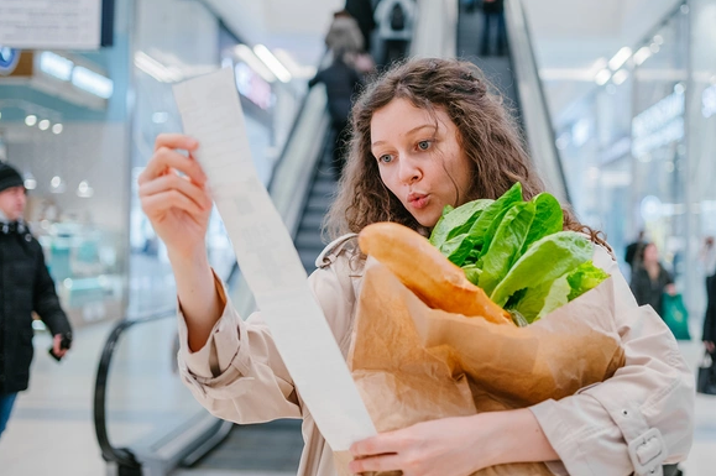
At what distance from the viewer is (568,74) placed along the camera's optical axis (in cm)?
1910

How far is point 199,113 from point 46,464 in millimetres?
4830

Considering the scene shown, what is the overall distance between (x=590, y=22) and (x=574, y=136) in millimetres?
8700

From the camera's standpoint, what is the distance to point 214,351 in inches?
42.3

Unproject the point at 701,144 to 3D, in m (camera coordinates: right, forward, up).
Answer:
(5.44, 11.55, 1.49)

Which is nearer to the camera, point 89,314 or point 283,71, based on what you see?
point 89,314

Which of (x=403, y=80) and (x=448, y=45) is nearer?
(x=403, y=80)

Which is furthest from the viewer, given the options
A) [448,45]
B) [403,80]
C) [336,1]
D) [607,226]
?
[607,226]

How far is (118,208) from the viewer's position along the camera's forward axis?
409 inches

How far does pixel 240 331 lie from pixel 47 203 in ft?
30.3

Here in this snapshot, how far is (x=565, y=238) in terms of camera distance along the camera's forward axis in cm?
89

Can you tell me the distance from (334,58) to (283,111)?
14.1m

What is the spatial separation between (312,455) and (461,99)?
2.18 feet

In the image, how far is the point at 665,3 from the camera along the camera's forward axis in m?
12.7

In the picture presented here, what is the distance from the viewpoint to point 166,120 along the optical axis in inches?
465

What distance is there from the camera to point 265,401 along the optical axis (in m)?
1.15

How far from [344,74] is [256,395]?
654cm

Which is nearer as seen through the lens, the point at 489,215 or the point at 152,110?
the point at 489,215

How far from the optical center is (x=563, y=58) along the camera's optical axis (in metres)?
17.4

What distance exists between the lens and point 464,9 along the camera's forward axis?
38.5 feet

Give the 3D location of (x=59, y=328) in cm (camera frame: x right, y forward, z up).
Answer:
(-168, 431, -51)

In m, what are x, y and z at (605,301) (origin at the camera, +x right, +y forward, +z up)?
(0.30, 0.89, -0.08)

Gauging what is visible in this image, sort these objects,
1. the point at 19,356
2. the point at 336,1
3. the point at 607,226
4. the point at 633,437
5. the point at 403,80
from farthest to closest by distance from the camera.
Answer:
the point at 607,226 → the point at 336,1 → the point at 19,356 → the point at 403,80 → the point at 633,437
